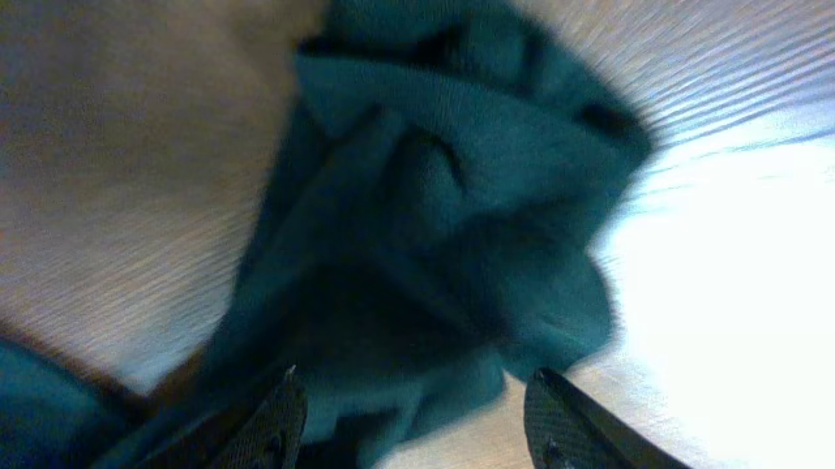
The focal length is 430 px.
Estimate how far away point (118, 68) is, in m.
0.136
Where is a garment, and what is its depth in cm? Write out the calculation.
Pixel: (419, 287)
Edges: (261, 215), (568, 365)
Apparent span = √((568 - 261)² + (365 - 215)²) = 342 px
True span ≈ 12.3 cm
Distance = focal length · true span / apparent span = 430 · 12.3 / 342 = 15.5 cm
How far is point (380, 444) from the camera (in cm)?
16.6
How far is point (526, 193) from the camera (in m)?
0.135
